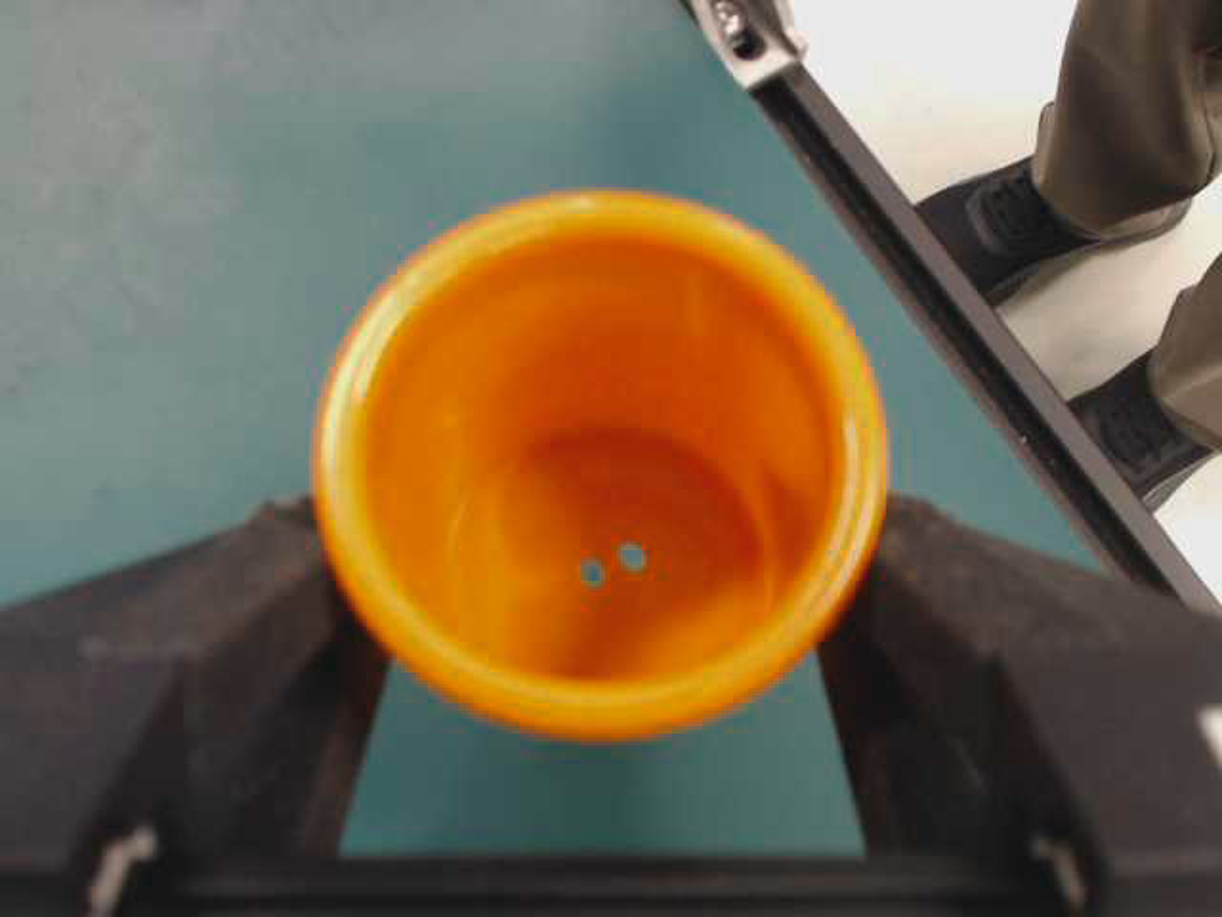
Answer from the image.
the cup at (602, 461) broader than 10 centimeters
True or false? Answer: False
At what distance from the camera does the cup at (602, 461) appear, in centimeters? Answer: 17.2
